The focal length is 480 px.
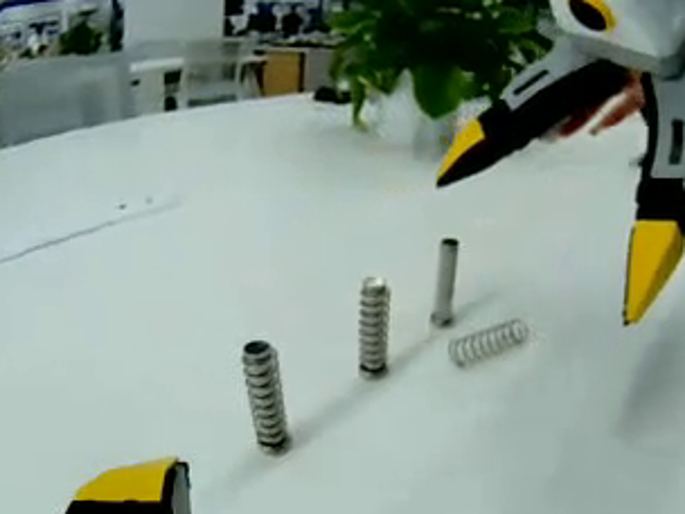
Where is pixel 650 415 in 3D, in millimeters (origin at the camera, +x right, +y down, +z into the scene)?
(167, 93, 217)

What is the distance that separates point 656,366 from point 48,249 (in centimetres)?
52.5

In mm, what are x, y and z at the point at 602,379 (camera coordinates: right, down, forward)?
(152, 76, 249)

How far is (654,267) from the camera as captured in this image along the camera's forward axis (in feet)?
0.581

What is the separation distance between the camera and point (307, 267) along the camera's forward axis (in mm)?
386

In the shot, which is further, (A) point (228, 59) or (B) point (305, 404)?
(A) point (228, 59)

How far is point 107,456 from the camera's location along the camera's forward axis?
207 millimetres

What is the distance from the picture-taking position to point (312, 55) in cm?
469.3

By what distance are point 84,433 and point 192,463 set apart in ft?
0.221

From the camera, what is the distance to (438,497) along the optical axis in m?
0.190

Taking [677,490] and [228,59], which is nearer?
[677,490]

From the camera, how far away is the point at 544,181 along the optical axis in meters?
0.611

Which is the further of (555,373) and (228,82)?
(228,82)

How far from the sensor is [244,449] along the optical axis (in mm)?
218

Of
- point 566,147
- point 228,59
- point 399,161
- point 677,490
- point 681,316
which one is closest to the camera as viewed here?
point 677,490

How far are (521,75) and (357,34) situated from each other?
0.542 metres

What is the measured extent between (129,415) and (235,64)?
3185mm

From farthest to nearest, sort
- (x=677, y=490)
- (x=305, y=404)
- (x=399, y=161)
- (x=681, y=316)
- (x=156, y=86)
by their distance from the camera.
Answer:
(x=156, y=86) → (x=399, y=161) → (x=681, y=316) → (x=305, y=404) → (x=677, y=490)

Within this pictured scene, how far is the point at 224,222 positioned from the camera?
46.7 cm

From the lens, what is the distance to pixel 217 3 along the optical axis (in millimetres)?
4969

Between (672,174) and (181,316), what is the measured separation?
1.014ft

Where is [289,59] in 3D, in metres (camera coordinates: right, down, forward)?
(-0.602, -1.963, 4.549)

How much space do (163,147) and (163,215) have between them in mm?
307
